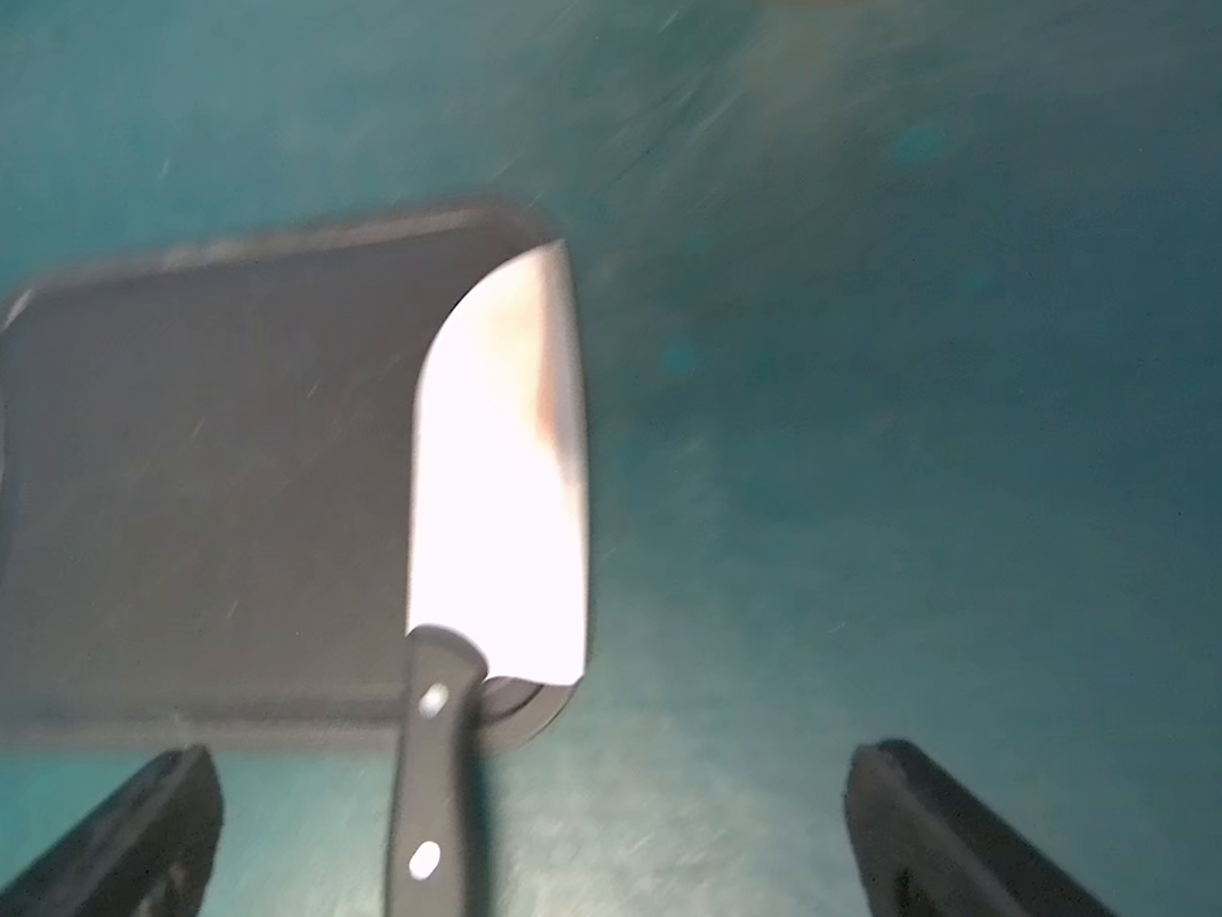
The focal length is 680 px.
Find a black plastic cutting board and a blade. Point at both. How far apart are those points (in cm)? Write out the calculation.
Black plastic cutting board: pixel (176, 604), depth ≈ 29.2 cm
Blade: pixel (501, 409), depth ≈ 27.7 cm
Offset across the image ≈ 15.9 cm
Depth offset = 29.2 - 27.7 = 1.5 cm
Total distance = √(offset across the image² + depth offset²) = √(15.9² + 1.5²) = 16.0 cm
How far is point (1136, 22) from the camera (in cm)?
25.9
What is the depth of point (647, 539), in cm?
25.8
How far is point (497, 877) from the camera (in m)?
0.245
